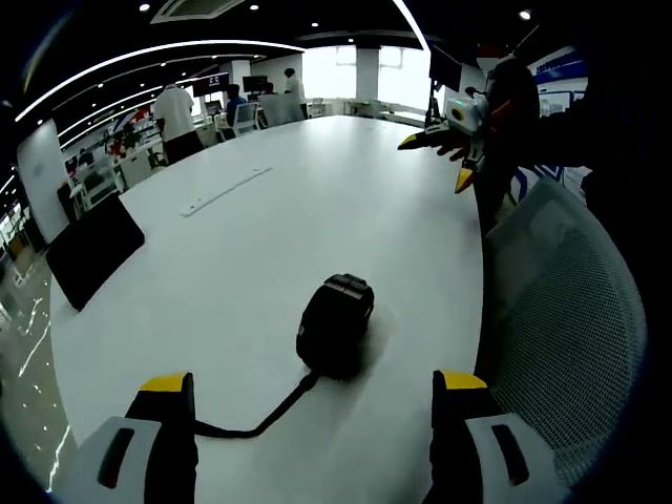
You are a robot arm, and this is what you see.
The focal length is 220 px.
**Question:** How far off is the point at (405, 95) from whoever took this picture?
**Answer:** 149.5 in.

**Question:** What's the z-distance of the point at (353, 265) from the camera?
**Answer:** 12.3 in.

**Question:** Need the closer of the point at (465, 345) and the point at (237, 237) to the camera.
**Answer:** The point at (465, 345).

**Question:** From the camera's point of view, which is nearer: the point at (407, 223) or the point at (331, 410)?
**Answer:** The point at (331, 410).

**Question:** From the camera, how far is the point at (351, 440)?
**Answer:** 6.1 in.

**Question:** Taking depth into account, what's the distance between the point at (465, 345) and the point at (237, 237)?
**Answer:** 14.9 in.

